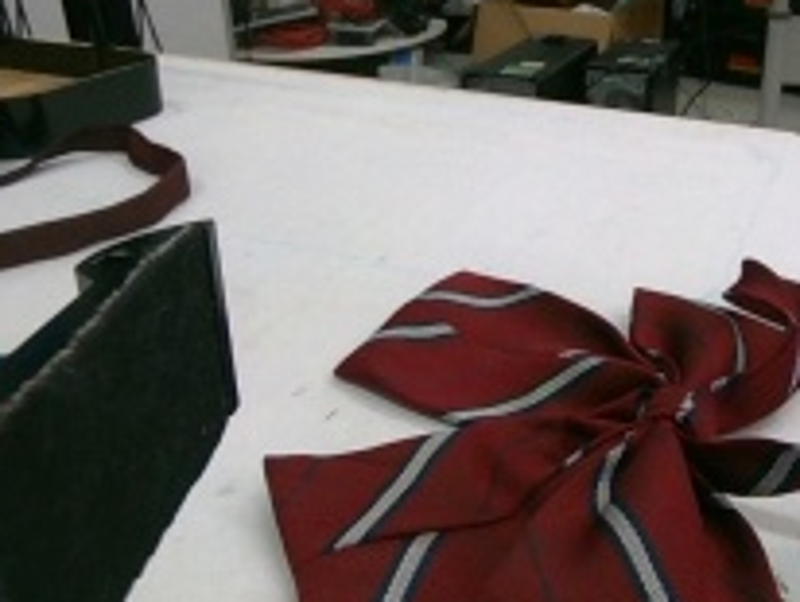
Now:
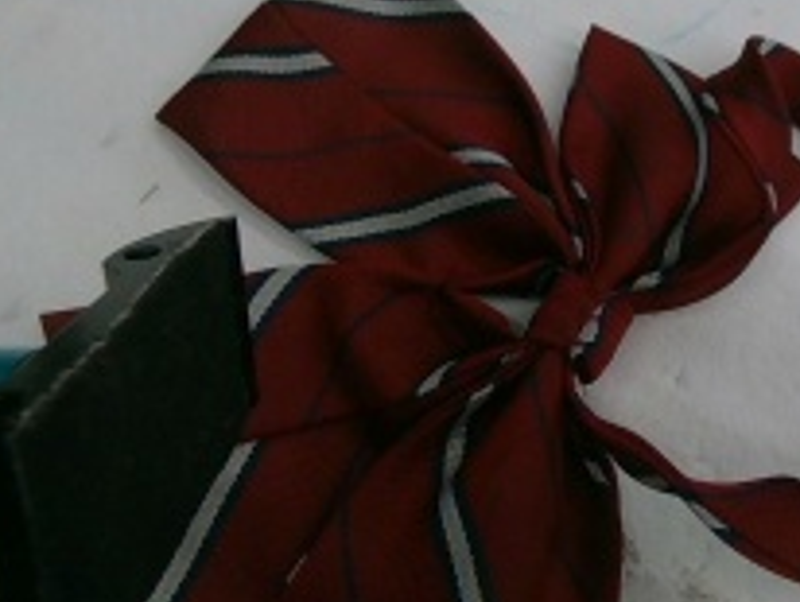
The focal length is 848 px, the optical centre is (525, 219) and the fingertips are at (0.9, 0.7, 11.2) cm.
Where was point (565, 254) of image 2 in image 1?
[654, 381]
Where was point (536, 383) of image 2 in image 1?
[657, 437]
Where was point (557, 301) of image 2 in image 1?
[659, 399]
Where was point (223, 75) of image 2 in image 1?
[381, 340]
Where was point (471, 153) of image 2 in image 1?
[570, 351]
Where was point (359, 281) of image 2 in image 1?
[502, 428]
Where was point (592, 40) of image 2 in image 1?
[638, 295]
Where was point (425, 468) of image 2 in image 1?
[582, 504]
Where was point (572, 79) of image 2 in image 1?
[630, 313]
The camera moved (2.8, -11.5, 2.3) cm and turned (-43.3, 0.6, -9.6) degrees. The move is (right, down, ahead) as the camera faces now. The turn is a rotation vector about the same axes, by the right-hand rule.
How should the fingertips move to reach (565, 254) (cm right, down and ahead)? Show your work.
Same point in image 1: (654, 381)
Lens distortion: small
Corrected for the turn = (654, 381) rotated by (43.3, -0.6, 9.6) degrees = (692, -292)
Parallax in y = -292 - 254 = -546 px
Pixels from centre = -292 - 219 = -511 px
Depth = (focal length · move down - pixels from centre · move ahead) / parallax = (848 · (-11.5) - (-511) · 2.3) / (-546) = (-9752 - (-1175.3)) / (-546) = -8576.7 / (-546) = 15.7 cm
Right of the camera = (x - centre x) · depth / focal length = (565 - 525) · 15.7 / 848 = 0.7 cm
Down from the camera = (y - centre y) · depth / focal length = (254 - 219) · 15.7 / 848 = 0.6 cm
Offset = (right, down, depth) - fingertips = (0.7, 0.6, 15.7) - (0.9, 0.7, 11.2) = (-0.2, -0.1, 4.5) cm
Between the fingers? no
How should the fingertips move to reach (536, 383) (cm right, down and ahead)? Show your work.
Same point in image 1: (657, 437)
Lens distortion: small
Corrected for the turn = (657, 437) rotated by (43.3, -0.6, 9.6) degrees = (678, -223)
Parallax in y = -223 - 383 = -606 px
Pixels from centre = -223 - 219 = -442 px
Depth = (focal length · move down - pixels from centre · move ahead) / parallax = (848 · (-11.5) - (-442) · 2.3) / (-606) = (-9752 - (-1016.6)) / (-606) = -8735.4 / (-606) = 14.4 cm
Right of the camera = (x - centre x) · depth / focal length = (536 - 525) · 14.4 / 848 = 0.2 cm
Down from the camera = (y - centre y) · depth / focal length = (383 - 219) · 14.4 / 848 = 2.8 cm
Offset = (right, down, depth) - fingertips = (0.2, 2.8, 14.4) - (0.9, 0.7, 11.2) = (-0.7, 2.1, 3.2) cm
Between the fingers? no
